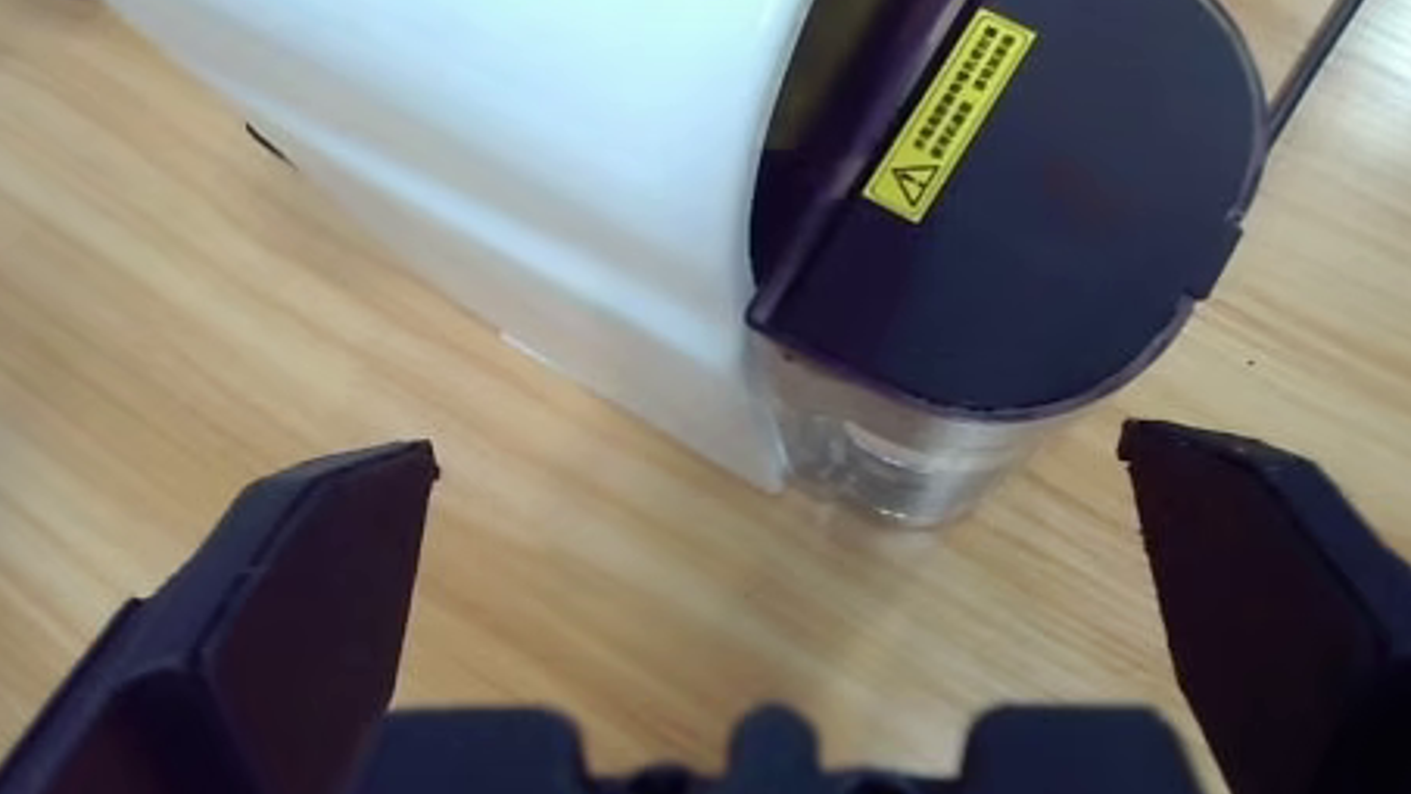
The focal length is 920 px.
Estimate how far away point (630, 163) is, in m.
0.154
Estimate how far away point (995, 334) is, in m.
0.169
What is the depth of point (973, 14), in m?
0.181
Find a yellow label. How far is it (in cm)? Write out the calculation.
Location: (982, 60)
Opposite edges: (891, 209), (1007, 20)
Size in the image = sqrt((1007 - 891)^2 + (209 - 20)^2) = 222 px
Real size ≈ 4.5 cm
Distance from the camera = focal length * real size / size in the image = 920 * 4.5 / 222 = 18.6 cm
